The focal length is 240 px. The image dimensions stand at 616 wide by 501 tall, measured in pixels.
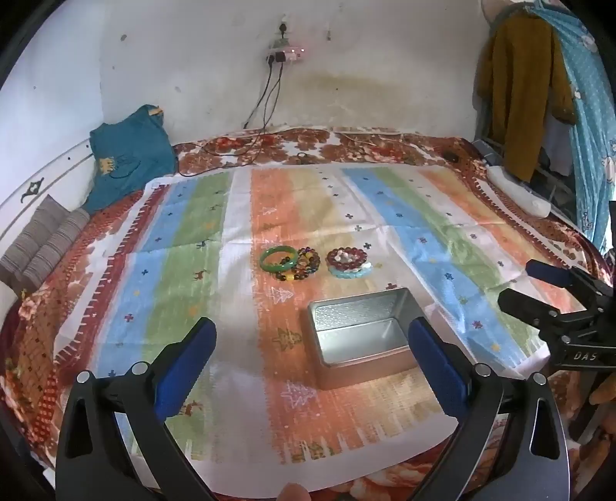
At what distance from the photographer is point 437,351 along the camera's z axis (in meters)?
0.08

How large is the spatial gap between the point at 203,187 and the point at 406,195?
63.2 centimetres

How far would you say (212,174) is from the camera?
29.15 inches

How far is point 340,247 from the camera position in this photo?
469 mm

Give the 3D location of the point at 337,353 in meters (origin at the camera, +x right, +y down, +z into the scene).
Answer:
(0.033, 0.133, 0.296)

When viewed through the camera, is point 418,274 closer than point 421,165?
Yes

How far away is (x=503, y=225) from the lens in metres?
0.60

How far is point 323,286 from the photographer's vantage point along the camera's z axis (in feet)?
1.31

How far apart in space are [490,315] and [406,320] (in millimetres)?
203

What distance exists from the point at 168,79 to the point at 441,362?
1289 mm

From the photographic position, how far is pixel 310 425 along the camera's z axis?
0.21 meters

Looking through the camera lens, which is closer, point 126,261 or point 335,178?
point 126,261

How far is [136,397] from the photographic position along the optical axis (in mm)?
49

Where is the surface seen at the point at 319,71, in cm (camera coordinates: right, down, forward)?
(3.3, -82.9, 84.0)

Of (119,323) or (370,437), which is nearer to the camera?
(370,437)

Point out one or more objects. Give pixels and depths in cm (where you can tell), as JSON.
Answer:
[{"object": "green bangle", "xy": [277, 257]}, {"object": "striped cloth", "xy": [184, 269], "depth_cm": 40.1}, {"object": "teal garment", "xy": [130, 153], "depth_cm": 69.0}, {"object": "floral bedspread", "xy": [39, 328]}, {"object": "open metal tin", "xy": [360, 335], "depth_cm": 31.7}, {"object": "red bead bracelet", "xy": [344, 260]}]

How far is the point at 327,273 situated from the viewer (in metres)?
0.42

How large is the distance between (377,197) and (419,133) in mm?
792
